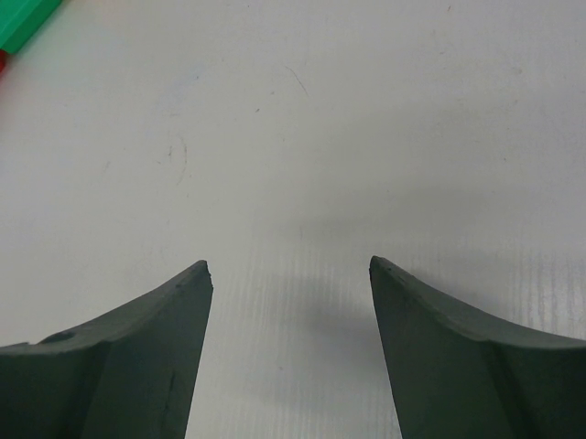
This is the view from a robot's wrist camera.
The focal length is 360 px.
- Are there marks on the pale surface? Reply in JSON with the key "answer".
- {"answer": "yes"}
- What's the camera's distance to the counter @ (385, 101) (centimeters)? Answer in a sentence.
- It's 22.0 cm away.
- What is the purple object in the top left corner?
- The object in the top left corner is green, with a bit of red below it, not purple, and too little of it shows to say what it is.
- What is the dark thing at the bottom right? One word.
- Gripper
